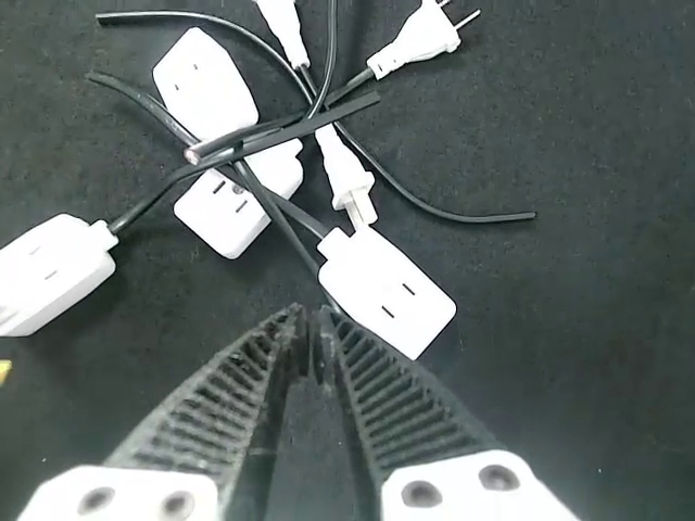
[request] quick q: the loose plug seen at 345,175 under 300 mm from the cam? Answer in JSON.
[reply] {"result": true}
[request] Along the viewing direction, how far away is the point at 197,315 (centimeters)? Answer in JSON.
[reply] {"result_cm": 20.6}
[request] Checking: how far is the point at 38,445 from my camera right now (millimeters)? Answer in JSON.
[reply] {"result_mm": 198}
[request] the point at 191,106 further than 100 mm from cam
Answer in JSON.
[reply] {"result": true}
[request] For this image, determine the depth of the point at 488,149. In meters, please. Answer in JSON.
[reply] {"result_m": 0.215}
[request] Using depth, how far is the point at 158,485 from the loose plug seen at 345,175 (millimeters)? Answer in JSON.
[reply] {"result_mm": 140}
